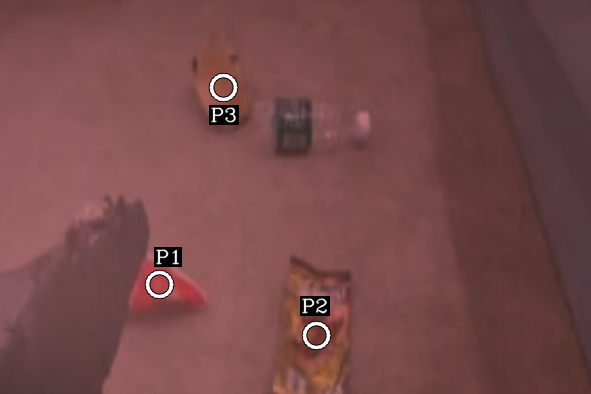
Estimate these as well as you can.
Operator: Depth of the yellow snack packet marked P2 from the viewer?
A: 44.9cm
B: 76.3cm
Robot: B
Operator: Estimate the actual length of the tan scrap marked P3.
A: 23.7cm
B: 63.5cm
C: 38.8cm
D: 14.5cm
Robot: D
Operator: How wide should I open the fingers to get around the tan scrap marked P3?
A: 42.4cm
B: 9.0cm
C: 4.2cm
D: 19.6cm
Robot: B
